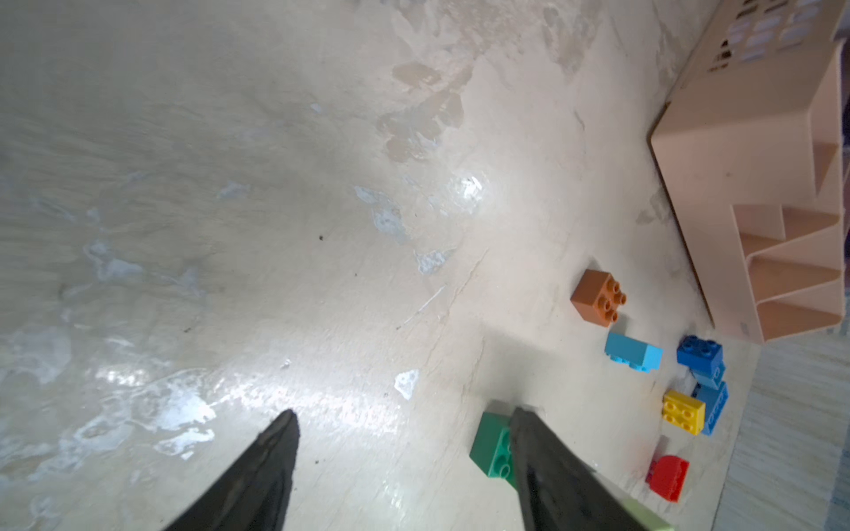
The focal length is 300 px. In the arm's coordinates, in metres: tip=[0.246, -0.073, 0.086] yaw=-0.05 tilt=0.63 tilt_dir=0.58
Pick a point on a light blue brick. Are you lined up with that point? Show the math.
Light blue brick: pixel (627, 351)
Spot straight below the gripper: (345, 350)
Gap right in the image ~ 0.247 m
Gap up in the image ~ -0.047 m
Image right, in the arm's axes = (cos(yaw), sin(yaw)) = (cos(-0.05), sin(-0.05)) = (0.999, -0.050)
Image up, in the arm's axes = (-sin(yaw), cos(yaw)) = (0.050, 0.999)
Move = gap right * image right + gap up * image up = 0.247 * (0.999, -0.050) + (-0.047) * (0.050, 0.999) = (0.244, -0.059) m
Goal = tip + move = (0.246, -0.073) + (0.244, -0.059) = (0.490, -0.132) m
Length of the move = sqrt(0.244**2 + (-0.059)**2) = 0.251 m
Lined up (within 0.02 m)? 0.251 >= 0.02, so no
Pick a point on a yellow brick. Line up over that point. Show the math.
Yellow brick: pixel (683, 408)
Spot straight below the gripper: (345, 350)
Gap right in the image ~ 0.382 m
Gap up in the image ~ -0.138 m
Image right, in the arm's axes = (cos(yaw), sin(yaw)) = (cos(-0.05), sin(-0.05)) = (0.999, -0.050)
Image up, in the arm's axes = (-sin(yaw), cos(yaw)) = (0.050, 0.999)
Move = gap right * image right + gap up * image up = 0.382 * (0.999, -0.050) + (-0.138) * (0.050, 0.999) = (0.375, -0.157) m
Goal = tip + move = (0.246, -0.073) + (0.375, -0.157) = (0.621, -0.230) m
Length of the move = sqrt(0.375**2 + (-0.157)**2) = 0.407 m
Lined up before moving (within 0.02 m)? 0.407 >= 0.02, so no
